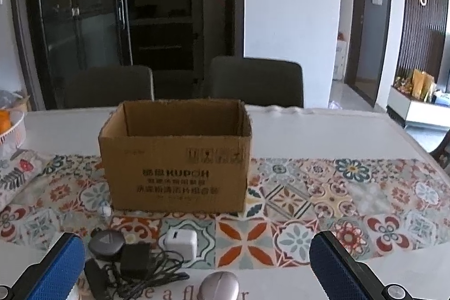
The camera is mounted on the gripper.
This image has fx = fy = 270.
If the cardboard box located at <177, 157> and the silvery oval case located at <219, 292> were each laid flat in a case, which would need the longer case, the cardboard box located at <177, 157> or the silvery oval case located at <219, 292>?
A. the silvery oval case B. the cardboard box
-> B
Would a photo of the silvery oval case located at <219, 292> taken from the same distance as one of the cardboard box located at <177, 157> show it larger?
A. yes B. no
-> B
